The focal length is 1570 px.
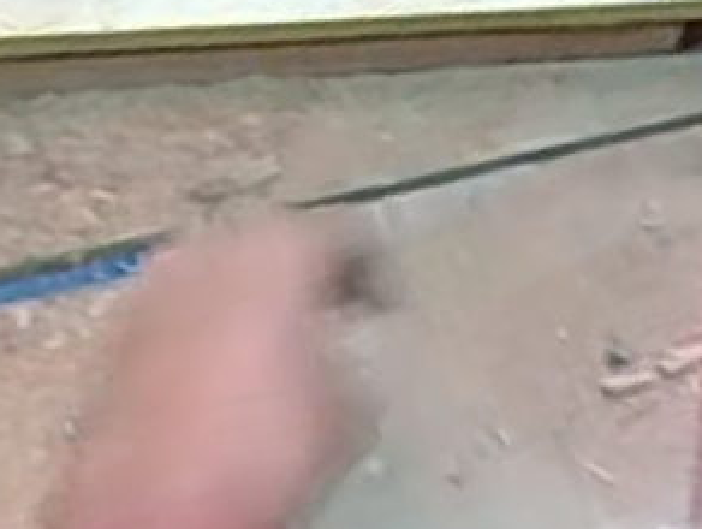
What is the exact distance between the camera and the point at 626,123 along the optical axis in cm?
67.4

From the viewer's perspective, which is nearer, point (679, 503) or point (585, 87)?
point (679, 503)

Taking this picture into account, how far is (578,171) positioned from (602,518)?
0.154 metres

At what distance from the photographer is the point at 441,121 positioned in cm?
67.2

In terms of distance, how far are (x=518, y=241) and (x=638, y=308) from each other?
56 millimetres

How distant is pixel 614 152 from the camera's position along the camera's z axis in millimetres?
664

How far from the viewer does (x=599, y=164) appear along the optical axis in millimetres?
660

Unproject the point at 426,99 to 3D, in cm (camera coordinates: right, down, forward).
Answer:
(3.3, -7.1, 67.9)

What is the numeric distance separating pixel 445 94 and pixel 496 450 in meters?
0.169

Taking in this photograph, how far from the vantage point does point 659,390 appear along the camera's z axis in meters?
0.606

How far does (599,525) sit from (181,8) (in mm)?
259

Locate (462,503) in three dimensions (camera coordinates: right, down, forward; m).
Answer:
(0.042, 0.090, 0.584)

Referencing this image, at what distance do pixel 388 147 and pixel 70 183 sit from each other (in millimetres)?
134

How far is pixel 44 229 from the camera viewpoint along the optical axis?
655 millimetres

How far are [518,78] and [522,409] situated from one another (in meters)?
0.166

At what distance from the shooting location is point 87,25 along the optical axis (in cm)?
62.4

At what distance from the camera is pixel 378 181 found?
652 millimetres

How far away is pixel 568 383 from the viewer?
2.001 feet

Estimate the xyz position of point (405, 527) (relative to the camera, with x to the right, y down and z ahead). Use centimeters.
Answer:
(2.0, 9.7, 57.7)
